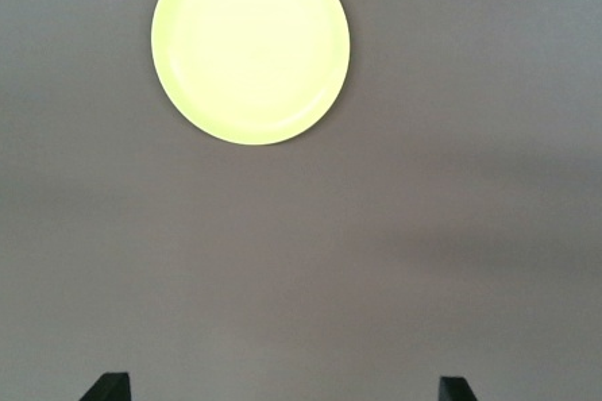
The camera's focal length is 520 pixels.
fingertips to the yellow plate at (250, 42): 2.2 inches left, 6.7 inches up, 14.1 inches forward
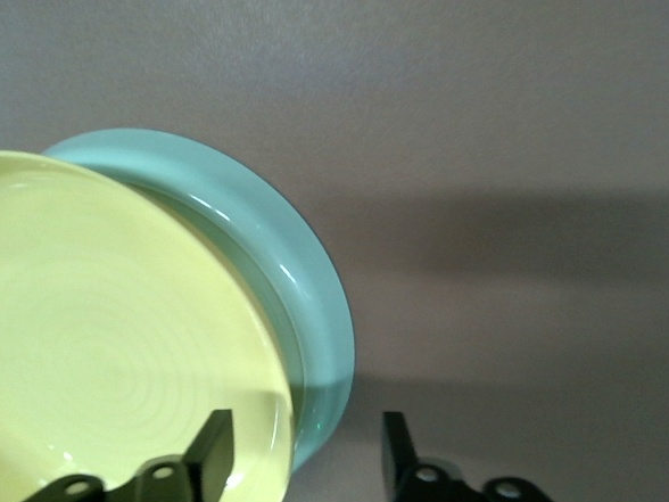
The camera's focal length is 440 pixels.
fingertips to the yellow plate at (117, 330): 3.4 inches left, 1.3 inches up, 1.2 inches forward
